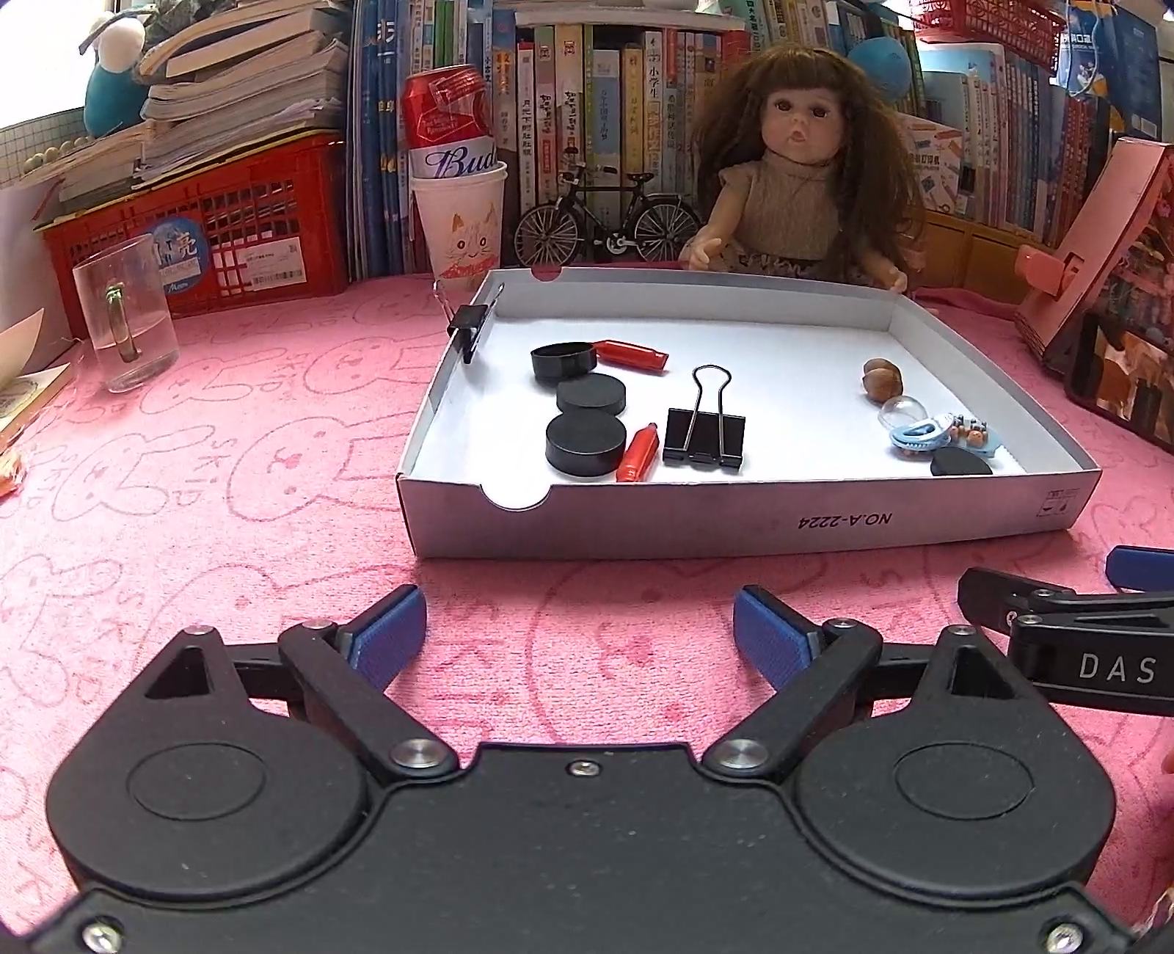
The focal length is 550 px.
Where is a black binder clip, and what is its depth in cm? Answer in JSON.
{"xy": [703, 439], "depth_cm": 22.1}
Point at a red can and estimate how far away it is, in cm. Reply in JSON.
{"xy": [446, 104], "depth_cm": 31.7}
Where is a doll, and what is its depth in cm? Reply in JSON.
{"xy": [805, 166], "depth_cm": 35.0}
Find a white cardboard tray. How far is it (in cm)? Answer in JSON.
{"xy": [821, 481], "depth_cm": 16.0}
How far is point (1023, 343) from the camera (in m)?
0.391
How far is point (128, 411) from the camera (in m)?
0.268
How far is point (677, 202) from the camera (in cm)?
45.0
